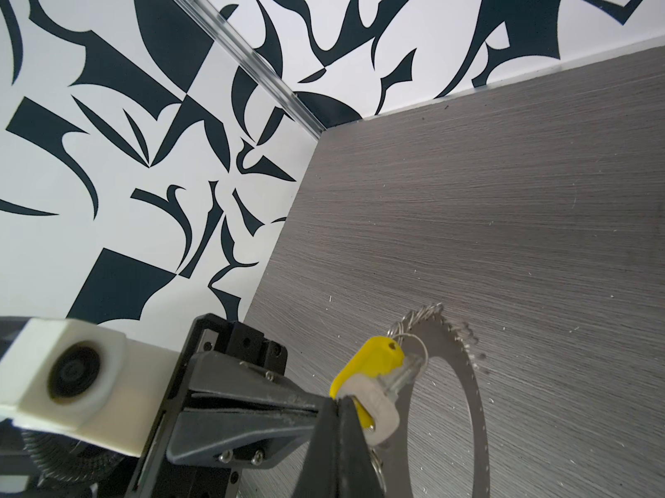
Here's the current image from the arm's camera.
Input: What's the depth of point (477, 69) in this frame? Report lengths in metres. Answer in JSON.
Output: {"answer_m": 0.453}
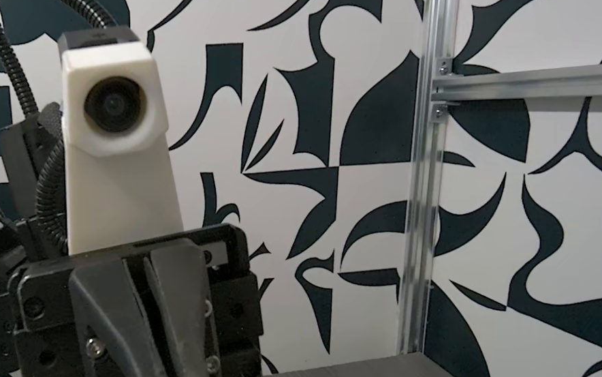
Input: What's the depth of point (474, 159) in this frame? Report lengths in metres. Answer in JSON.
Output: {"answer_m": 0.766}
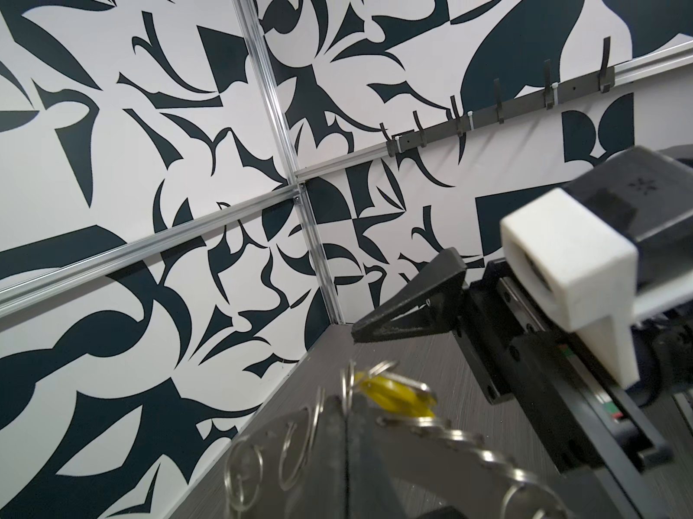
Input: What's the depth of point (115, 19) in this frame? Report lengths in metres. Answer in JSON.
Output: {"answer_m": 0.493}
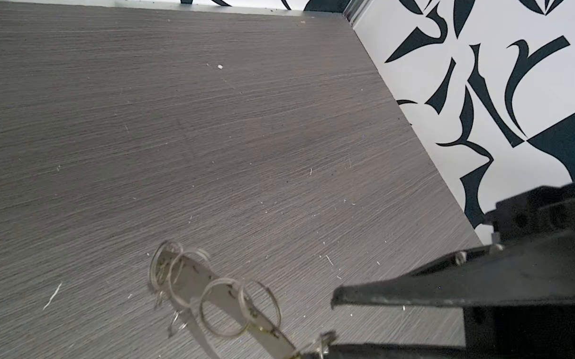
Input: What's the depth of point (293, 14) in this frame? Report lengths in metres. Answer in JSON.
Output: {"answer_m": 0.692}
